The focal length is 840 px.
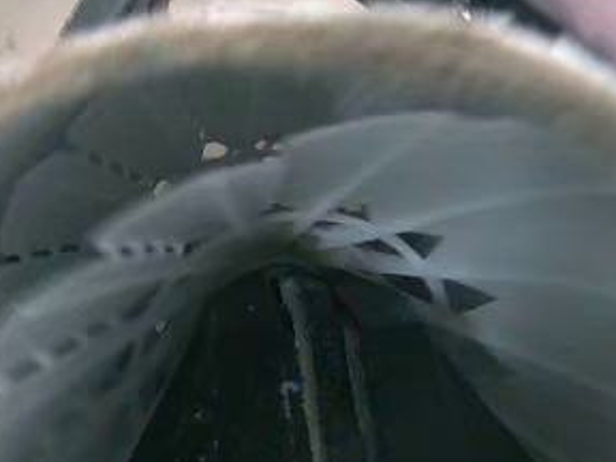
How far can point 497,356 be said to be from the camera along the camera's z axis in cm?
8.3

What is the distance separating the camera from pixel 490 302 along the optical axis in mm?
81

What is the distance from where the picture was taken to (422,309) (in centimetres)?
8.3

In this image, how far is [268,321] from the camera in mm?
71

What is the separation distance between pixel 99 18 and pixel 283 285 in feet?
0.18

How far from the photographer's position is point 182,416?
65 millimetres

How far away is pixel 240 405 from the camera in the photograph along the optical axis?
0.214ft

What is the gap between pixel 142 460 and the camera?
0.06m

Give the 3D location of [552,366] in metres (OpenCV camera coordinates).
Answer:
(0.022, 0.012, 0.079)

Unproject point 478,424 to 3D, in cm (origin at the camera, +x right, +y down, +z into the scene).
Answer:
(1.3, 1.4, 6.5)

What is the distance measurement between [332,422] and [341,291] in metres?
0.01

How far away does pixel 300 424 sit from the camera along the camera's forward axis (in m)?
0.06

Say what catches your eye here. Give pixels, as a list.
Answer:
- white shuttlecock (180, 264)
